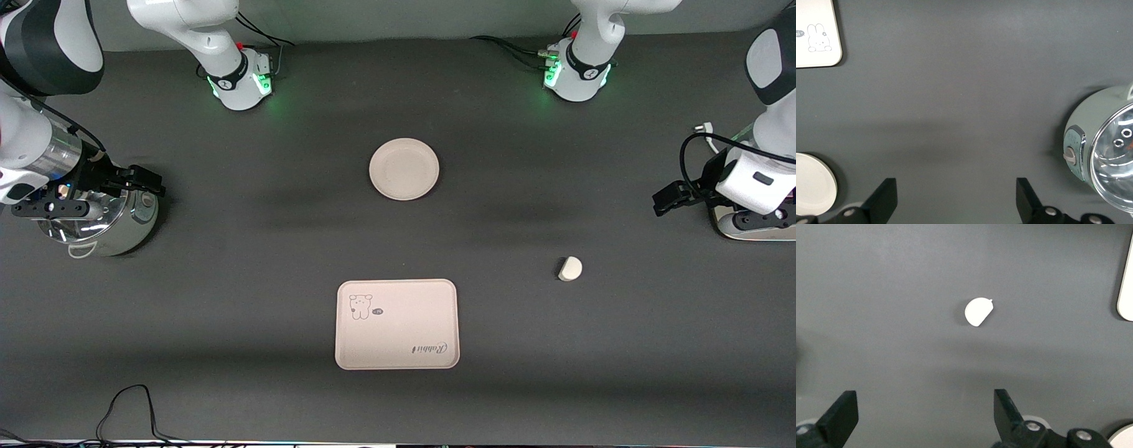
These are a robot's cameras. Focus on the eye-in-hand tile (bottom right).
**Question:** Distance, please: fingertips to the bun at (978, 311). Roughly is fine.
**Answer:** 13 inches

